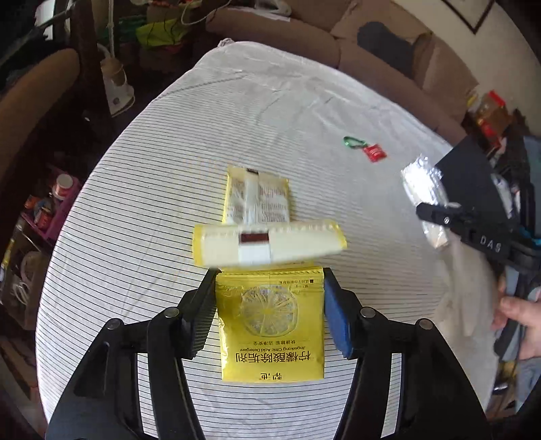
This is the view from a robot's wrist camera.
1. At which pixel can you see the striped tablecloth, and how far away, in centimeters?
(162, 190), 16 cm
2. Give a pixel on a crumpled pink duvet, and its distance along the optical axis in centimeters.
I can't answer that: there isn't a crumpled pink duvet in the photo.
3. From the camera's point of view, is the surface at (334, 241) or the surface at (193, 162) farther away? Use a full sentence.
Ranking the surface at (193, 162) and the surface at (334, 241) by depth, the farther comes out as the surface at (193, 162).
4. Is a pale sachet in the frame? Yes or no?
yes
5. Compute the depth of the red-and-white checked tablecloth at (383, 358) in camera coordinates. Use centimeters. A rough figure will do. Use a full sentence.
I don't see the red-and-white checked tablecloth anywhere in the frame.
